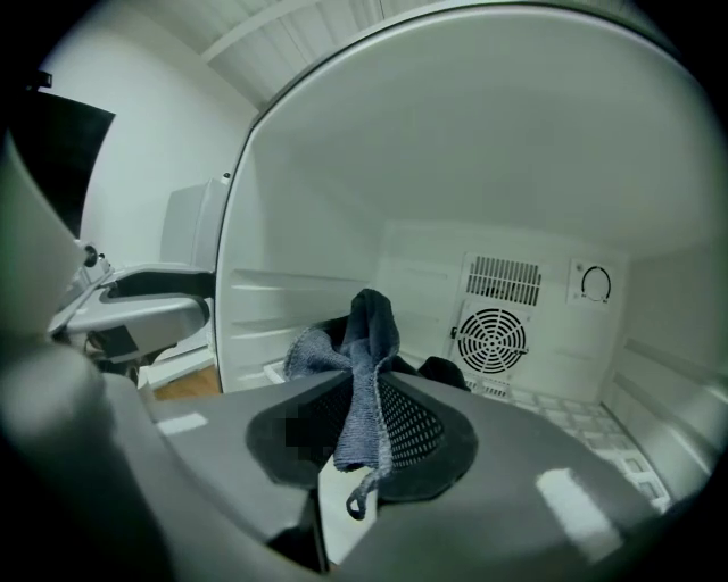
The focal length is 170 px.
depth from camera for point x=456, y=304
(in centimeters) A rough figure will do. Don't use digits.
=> Twenty centimetres.
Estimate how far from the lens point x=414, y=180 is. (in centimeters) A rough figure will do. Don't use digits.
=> Thirteen centimetres.
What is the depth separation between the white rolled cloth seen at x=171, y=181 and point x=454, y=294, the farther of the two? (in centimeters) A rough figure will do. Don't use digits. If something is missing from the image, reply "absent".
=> absent
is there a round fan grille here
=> Yes.
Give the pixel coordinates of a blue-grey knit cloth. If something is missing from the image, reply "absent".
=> x=370, y=340
